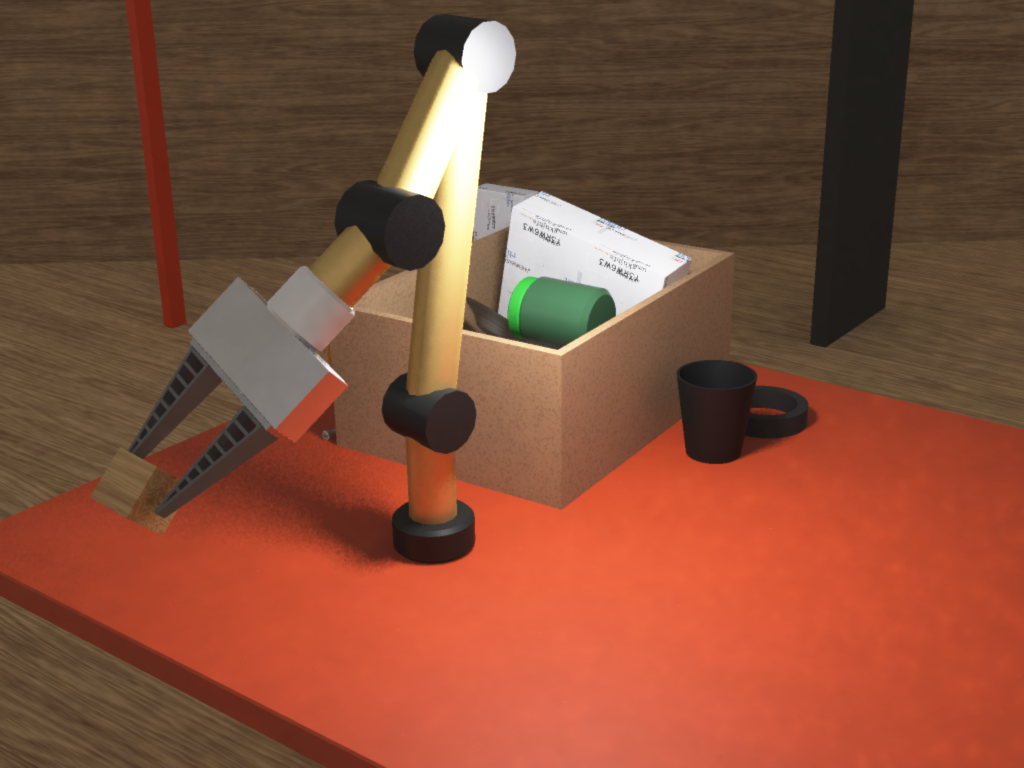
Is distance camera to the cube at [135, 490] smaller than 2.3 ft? No
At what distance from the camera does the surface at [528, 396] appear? 4.5 ft
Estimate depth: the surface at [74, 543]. 4.4 ft
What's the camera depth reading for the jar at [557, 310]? 4.7 ft
